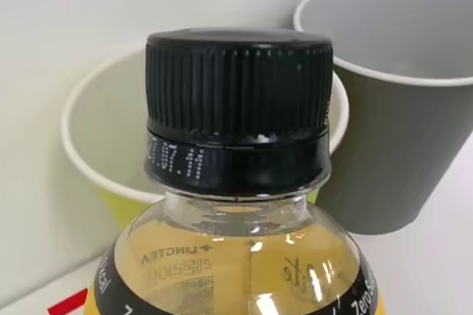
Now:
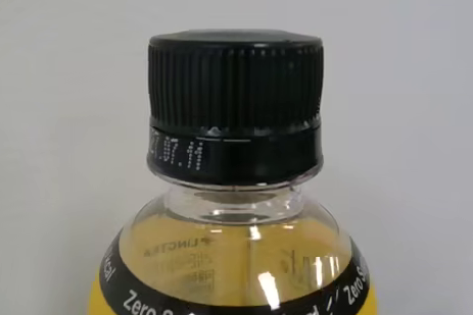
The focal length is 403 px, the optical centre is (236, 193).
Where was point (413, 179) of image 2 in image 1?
out of view
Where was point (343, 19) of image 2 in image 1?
out of view
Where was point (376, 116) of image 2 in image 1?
out of view
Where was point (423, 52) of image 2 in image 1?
out of view
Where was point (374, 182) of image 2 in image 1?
out of view
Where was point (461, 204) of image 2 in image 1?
out of view
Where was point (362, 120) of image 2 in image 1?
out of view
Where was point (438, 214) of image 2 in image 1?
out of view
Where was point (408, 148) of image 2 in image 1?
out of view
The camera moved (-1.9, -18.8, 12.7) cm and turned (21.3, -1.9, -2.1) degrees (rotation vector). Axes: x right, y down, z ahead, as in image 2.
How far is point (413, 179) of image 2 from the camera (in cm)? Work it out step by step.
Same point in image 1: out of view, so can't triangulate
Depth: about 30.2 cm
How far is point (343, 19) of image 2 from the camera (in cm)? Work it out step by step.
Same point in image 1: out of view, so can't triangulate
Depth: about 24.3 cm
